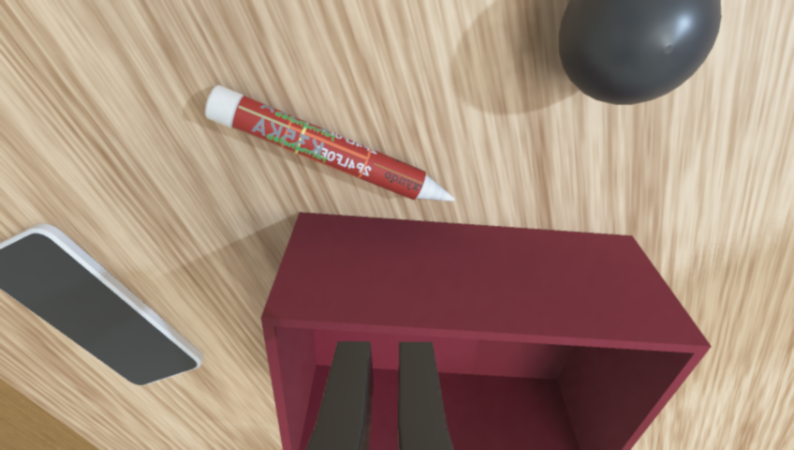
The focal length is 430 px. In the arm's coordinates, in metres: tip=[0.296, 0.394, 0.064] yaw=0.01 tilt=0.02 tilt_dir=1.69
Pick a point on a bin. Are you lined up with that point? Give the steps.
Bin: at (486, 304)
Spot straight below the gripper: (394, 177)
Error right in the image ≈ 0.042 m
Error up in the image ≈ -0.039 m
Image right, in the arm's axes = (cos(yaw), sin(yaw)) = (cos(0.01), sin(0.01)) = (1.000, 0.010)
Image up, in the arm's axes = (-sin(yaw), cos(yaw)) = (-0.010, 1.000)
Move = error right × image right + error up × image up = 0.042 × (1.000, 0.010) + (-0.039) × (-0.010, 1.000) = (0.042, -0.039) m
New position = tip + move = (0.296, 0.394) + (0.042, -0.039) = (0.338, 0.355) m
Length of the move = √(0.042² + (-0.039)²) = 0.057 m
Lined up (within 0.02 m)? 0.057 ≥ 0.02, so no
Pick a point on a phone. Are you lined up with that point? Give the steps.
Phone: at (92, 307)
Spot straight below the gripper: (394, 177)
Error right in the image ≈ -0.199 m
Error up in the image ≈ -0.099 m
Image right, in the arm's axes = (cos(yaw), sin(yaw)) = (cos(0.01), sin(0.01)) = (1.000, 0.010)
Image up, in the arm's axes = (-sin(yaw), cos(yaw)) = (-0.010, 1.000)
Move = error right × image right + error up × image up = -0.199 × (1.000, 0.010) + (-0.099) × (-0.010, 1.000) = (-0.198, -0.101) m
New position = tip + move = (0.296, 0.394) + (-0.198, -0.101) = (0.098, 0.293) m
Length of the move = √((-0.198)² + (-0.101)²) = 0.222 m
Lined up (within 0.02 m)? 0.222 ≥ 0.02, so no
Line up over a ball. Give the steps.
Ball: at (636, 46)
Spot straight below the gripper: (394, 177)
Error right in the image ≈ 0.081 m
Error up in the image ≈ 0.068 m
Image right, in the arm's axes = (cos(yaw), sin(yaw)) = (cos(0.01), sin(0.01)) = (1.000, 0.010)
Image up, in the arm's axes = (-sin(yaw), cos(yaw)) = (-0.010, 1.000)
Move = error right × image right + error up × image up = 0.081 × (1.000, 0.010) + 0.068 × (-0.010, 1.000) = (0.080, 0.069) m
New position = tip + move = (0.296, 0.394) + (0.080, 0.069) = (0.376, 0.463) m
Length of the move = √(0.080² + 0.069²) = 0.106 m
Lined up to begin with (within 0.02 m)? 0.106 ≥ 0.02, so no
